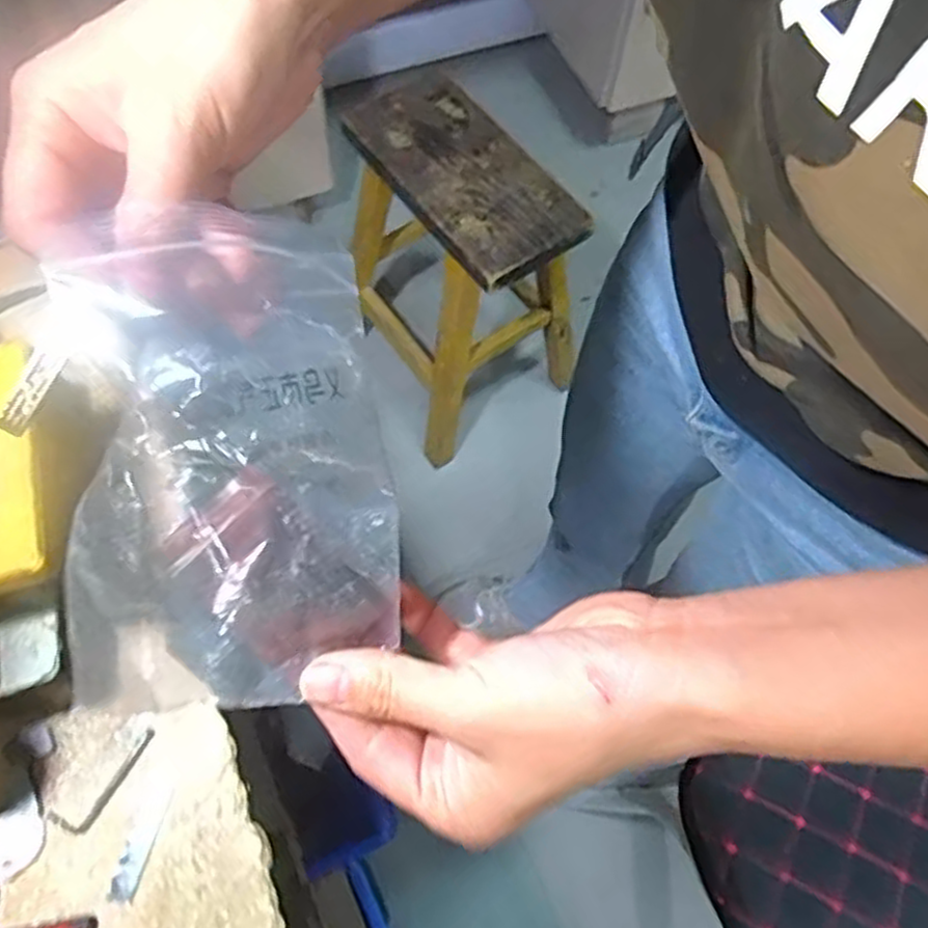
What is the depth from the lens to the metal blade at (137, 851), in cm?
32.8
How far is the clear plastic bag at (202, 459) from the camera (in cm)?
22.8
